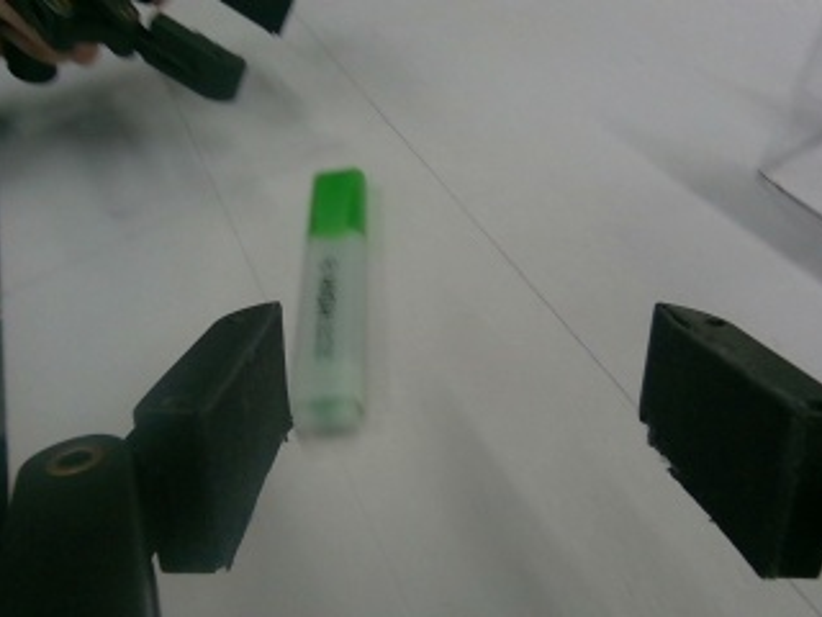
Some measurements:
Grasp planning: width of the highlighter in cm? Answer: 2.7 cm.
